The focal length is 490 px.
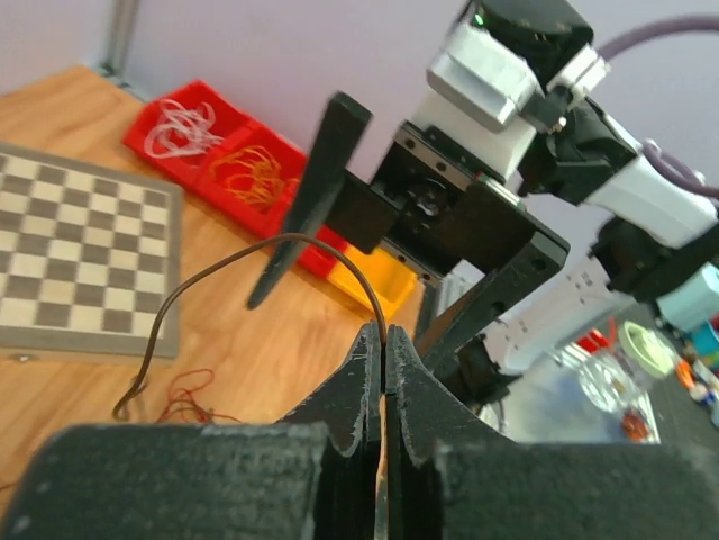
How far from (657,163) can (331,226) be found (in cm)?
27.5

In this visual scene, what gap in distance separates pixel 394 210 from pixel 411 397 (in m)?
0.199

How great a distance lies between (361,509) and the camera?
0.190 feet

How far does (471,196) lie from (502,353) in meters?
0.457

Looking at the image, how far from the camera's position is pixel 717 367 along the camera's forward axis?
330.2 cm

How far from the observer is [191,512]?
0.102ft

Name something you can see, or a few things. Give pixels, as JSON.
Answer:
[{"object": "thin dark brown wire", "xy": [284, 236]}]

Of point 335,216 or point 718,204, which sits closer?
point 335,216

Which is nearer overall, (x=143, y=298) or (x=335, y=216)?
(x=335, y=216)

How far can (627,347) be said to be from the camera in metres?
0.895

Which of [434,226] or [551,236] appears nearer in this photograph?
[551,236]

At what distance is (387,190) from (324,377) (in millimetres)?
453

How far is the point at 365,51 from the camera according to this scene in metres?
0.782

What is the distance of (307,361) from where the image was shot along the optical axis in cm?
68.8

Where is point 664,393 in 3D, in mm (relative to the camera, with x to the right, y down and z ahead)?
(1901, 767, 2893)

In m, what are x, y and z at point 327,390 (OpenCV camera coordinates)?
(-0.006, 0.023, 0.092)

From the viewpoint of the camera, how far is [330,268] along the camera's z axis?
764 millimetres

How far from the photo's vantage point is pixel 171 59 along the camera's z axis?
0.874 metres
